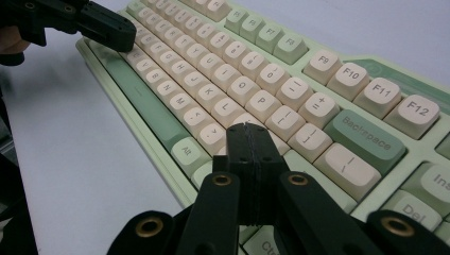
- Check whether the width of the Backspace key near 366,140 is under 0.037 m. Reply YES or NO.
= YES.
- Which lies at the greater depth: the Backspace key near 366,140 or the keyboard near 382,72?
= keyboard
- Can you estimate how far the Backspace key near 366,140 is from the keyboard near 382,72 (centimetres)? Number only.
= 5.3
